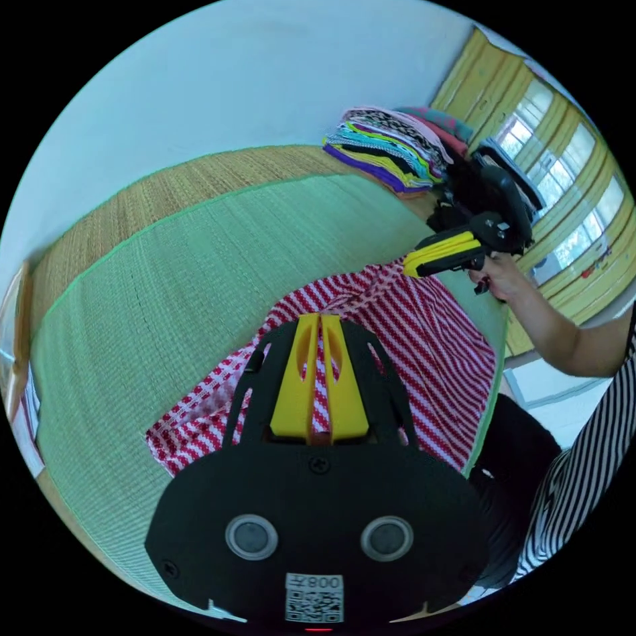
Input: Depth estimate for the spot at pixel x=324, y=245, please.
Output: 37.9 centimeters
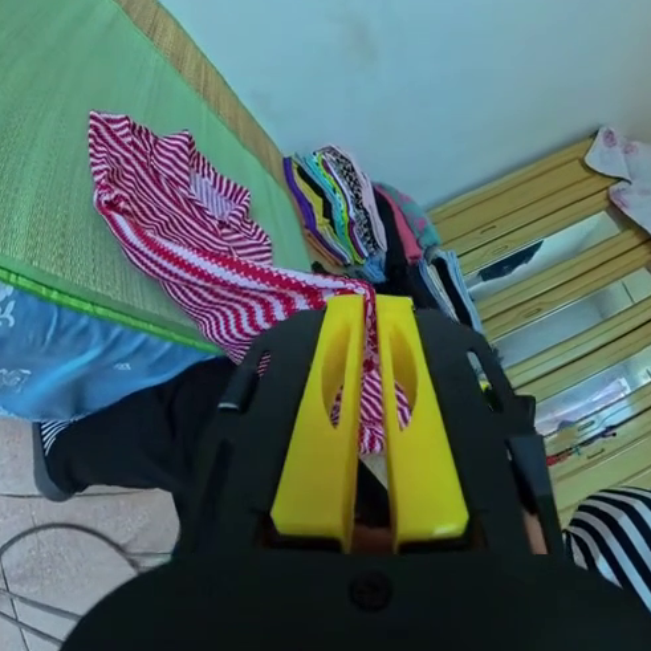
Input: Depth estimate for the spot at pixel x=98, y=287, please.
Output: 45.8 centimeters
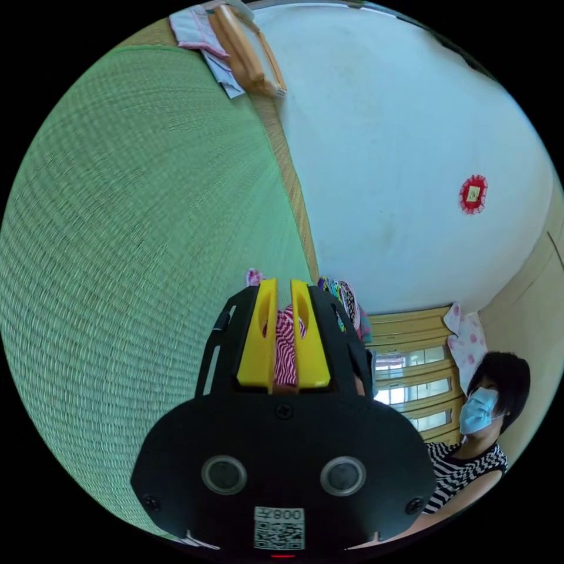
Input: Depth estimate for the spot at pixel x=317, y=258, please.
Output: 128.0 centimeters
